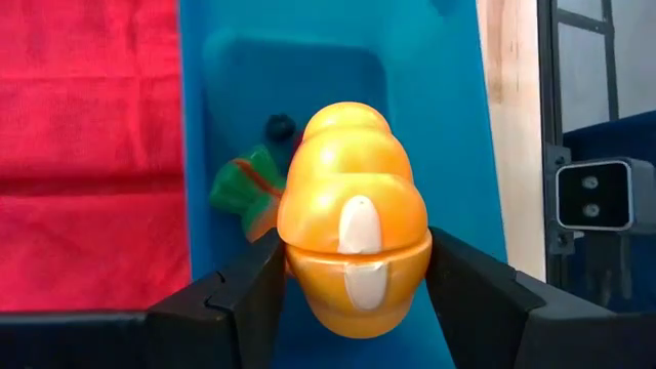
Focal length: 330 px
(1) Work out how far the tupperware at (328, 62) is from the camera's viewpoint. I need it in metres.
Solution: about 0.199m
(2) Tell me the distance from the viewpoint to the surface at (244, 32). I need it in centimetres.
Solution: about 18.2cm
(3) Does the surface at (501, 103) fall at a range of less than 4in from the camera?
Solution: no
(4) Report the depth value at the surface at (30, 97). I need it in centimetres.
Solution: about 14.5cm
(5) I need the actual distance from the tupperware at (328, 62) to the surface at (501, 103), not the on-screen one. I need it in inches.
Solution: about 5.3in
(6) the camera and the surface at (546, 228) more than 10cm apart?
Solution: yes
